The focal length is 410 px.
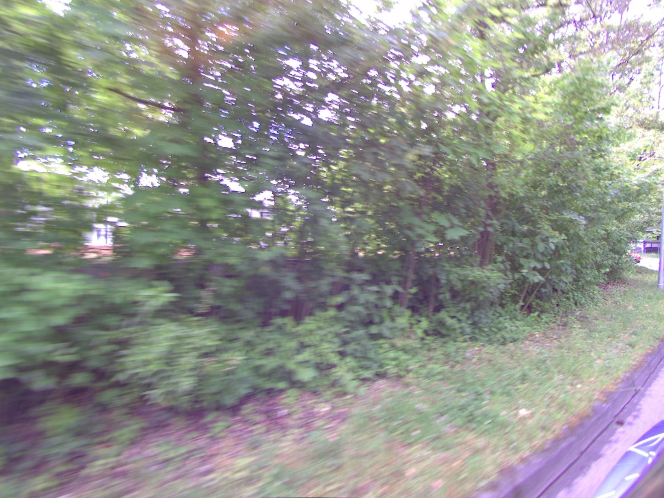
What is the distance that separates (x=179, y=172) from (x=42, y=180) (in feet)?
4.46

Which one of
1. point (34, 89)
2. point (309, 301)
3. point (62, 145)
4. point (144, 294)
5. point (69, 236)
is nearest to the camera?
point (34, 89)

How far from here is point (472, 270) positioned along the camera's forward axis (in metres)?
5.41

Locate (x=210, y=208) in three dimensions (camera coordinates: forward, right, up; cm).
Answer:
(317, -95, 31)

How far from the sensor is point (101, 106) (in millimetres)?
2780

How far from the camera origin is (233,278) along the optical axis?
12.2ft

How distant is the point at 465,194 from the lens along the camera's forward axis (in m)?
5.47

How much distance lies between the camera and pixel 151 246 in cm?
261

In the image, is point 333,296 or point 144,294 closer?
point 144,294

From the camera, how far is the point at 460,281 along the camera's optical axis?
5612 millimetres

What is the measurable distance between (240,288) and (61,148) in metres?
2.05

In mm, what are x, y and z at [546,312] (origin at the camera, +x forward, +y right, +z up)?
(7604, 3829, -1094)

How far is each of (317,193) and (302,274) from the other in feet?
2.82

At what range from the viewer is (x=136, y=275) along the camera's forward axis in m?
2.99

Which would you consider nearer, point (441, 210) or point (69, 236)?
point (69, 236)

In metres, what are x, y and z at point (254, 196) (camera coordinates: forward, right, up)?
(3.29, -0.63, 0.41)

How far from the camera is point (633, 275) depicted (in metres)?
18.5

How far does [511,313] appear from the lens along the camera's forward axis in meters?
6.73

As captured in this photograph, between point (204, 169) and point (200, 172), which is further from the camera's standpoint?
point (200, 172)

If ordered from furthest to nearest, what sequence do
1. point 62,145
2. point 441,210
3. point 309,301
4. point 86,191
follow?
1. point 309,301
2. point 441,210
3. point 86,191
4. point 62,145

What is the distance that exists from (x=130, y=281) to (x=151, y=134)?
3.24ft

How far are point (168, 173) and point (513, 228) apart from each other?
5676 millimetres

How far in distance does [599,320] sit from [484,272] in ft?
10.1
